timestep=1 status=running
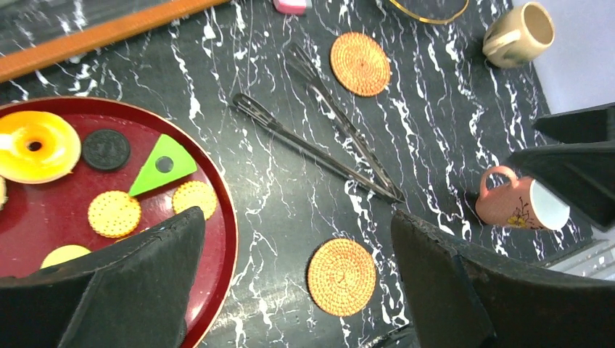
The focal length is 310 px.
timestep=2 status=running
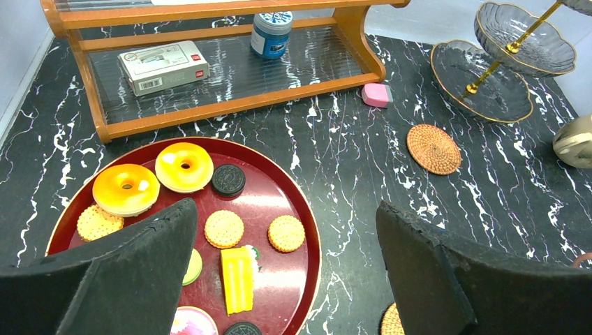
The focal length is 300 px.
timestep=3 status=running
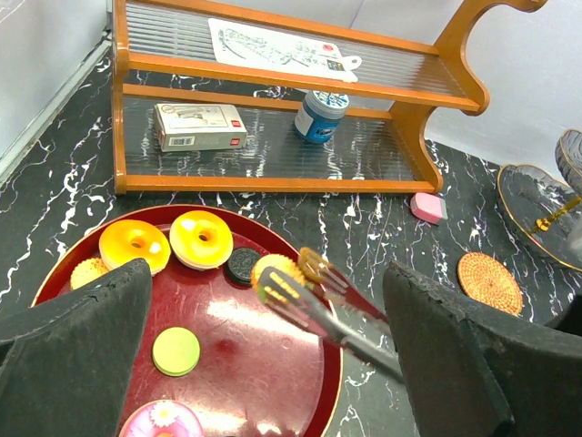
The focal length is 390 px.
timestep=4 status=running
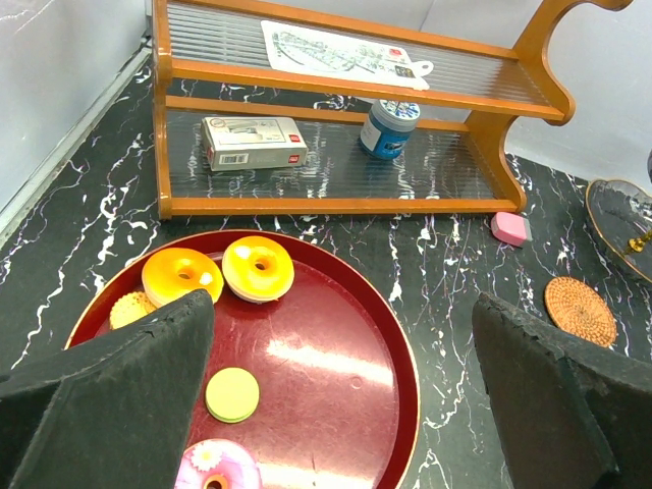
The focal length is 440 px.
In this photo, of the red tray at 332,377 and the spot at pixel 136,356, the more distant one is the red tray at 332,377.
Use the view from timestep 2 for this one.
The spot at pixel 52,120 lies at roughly 0.41 metres from the camera.
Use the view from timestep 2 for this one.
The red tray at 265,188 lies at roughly 0.43 metres from the camera.
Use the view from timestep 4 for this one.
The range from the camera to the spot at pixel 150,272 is 0.39 metres.
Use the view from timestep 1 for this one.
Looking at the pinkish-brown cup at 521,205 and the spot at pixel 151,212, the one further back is the pinkish-brown cup at 521,205.
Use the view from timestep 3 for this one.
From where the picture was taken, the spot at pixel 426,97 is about 0.53 metres away.
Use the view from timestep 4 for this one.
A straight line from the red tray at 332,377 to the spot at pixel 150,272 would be 0.19 metres long.
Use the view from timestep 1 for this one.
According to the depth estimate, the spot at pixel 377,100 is 0.49 metres from the camera.
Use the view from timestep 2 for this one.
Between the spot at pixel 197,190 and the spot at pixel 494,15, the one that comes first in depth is the spot at pixel 197,190.
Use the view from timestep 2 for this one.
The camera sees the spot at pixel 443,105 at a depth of 0.62 metres.
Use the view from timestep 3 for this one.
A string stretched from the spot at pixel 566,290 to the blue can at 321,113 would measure 0.49 metres.
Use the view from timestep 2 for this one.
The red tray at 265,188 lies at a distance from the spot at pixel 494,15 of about 0.56 metres.
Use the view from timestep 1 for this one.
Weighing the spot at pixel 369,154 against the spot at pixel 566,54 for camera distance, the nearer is the spot at pixel 369,154.
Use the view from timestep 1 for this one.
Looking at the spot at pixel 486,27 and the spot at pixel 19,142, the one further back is the spot at pixel 486,27.
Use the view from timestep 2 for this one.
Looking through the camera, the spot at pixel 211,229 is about 0.37 metres away.
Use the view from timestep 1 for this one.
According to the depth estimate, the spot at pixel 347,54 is 0.48 metres from the camera.
